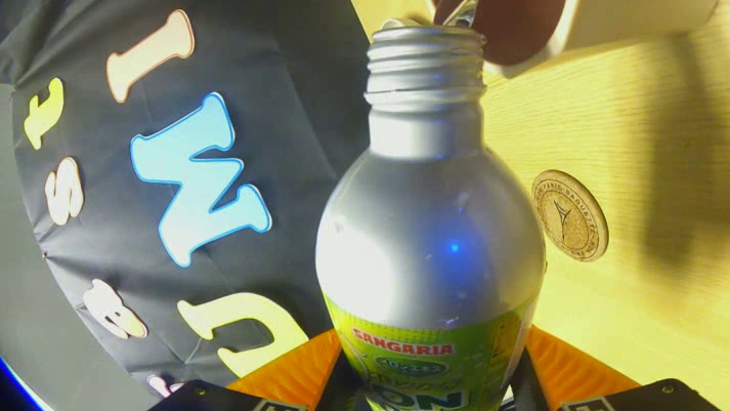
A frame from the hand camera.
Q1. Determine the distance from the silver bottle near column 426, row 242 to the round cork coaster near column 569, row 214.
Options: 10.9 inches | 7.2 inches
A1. 10.9 inches

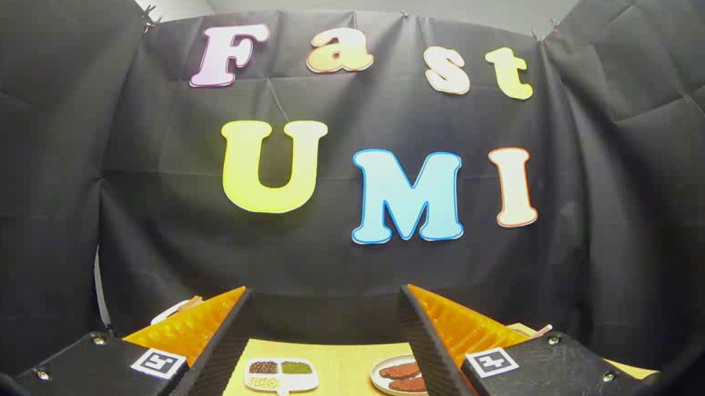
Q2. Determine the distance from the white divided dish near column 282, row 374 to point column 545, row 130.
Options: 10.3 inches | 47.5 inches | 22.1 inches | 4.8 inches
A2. 47.5 inches

